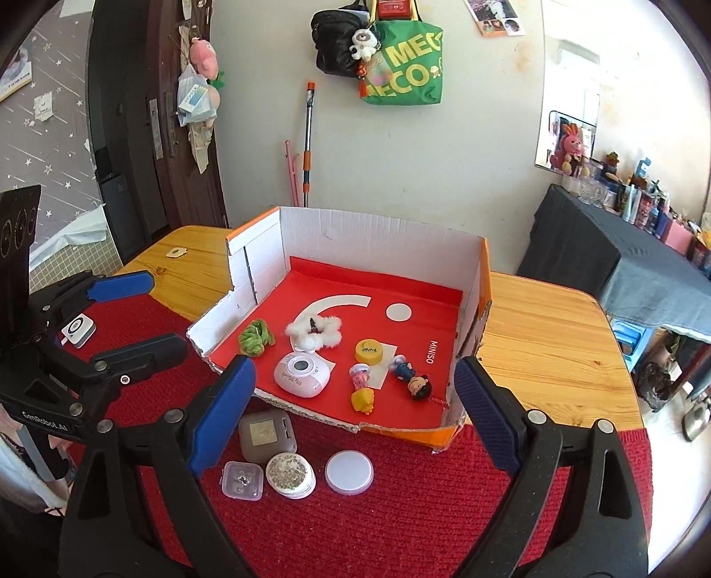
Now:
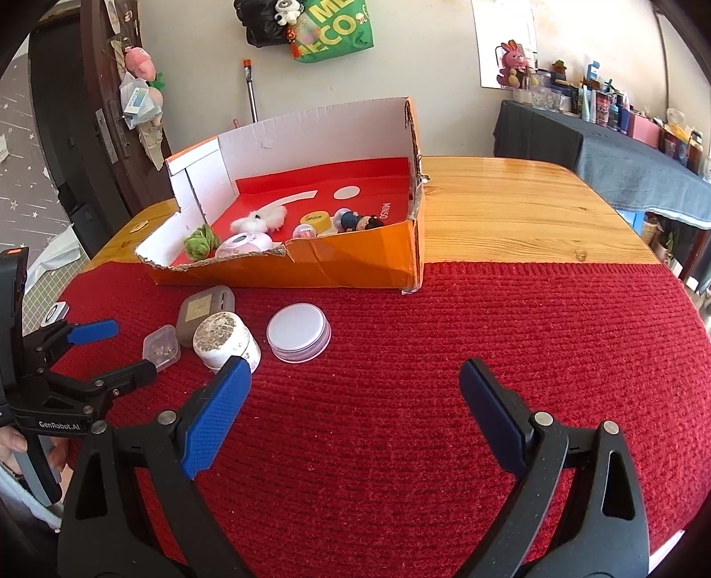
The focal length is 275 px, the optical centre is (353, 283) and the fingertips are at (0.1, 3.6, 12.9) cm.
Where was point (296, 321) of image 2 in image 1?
[350, 468]
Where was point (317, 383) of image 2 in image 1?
[360, 514]
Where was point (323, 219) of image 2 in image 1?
[378, 354]
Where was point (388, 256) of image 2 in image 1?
[431, 440]
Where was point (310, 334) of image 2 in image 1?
[360, 482]
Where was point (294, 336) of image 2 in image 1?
[348, 480]
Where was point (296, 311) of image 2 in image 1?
[350, 458]
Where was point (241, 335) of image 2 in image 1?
[309, 478]
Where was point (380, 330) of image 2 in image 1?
[409, 481]
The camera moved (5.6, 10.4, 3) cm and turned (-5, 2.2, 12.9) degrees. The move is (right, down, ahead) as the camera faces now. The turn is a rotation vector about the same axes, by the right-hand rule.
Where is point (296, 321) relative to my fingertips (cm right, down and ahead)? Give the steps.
In image 1: (350, 468)
Lens distortion: too large to triangulate
Depth ~ 16.4 cm
Right of the camera = (x - centre x) * depth / focal length = (296 - 353) * 16.4 / 275 = -3.4 cm
Down from the camera = (y - centre y) * depth / focal length = (321 - 283) * 16.4 / 275 = 2.3 cm
Offset = (right, down, depth) - fingertips = (-3.4, 2.3, 16.4) - (0.1, 3.6, 12.9) = (-3.5, -1.3, 3.5) cm
Between the fingers? no
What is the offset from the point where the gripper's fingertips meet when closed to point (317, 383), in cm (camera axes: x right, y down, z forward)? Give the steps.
In image 1: (360, 514)
Lens distortion: too large to triangulate
Depth ~ 14.3 cm
Right of the camera ~ -1.9 cm
Down from the camera ~ 5.5 cm
Offset = (right, down, depth) - fingertips = (-1.9, 5.5, 14.3) - (0.1, 3.6, 12.9) = (-2.0, 1.9, 1.4) cm
Between the fingers? no
